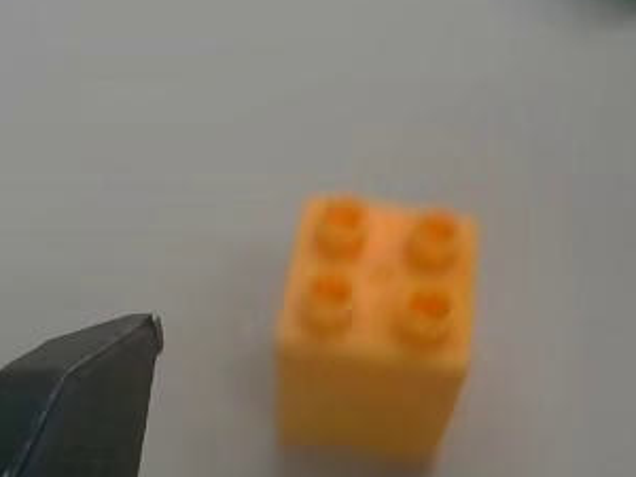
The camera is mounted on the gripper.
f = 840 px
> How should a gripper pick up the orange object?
Grip two opposite flat sides.
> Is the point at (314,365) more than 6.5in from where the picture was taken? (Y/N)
N.
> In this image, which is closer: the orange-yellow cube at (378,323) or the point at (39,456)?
The point at (39,456).
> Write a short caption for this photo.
An orange toy building brick sits on a plain grey surface near a dark gripper finger.
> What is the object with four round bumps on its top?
It is a toy building brick.
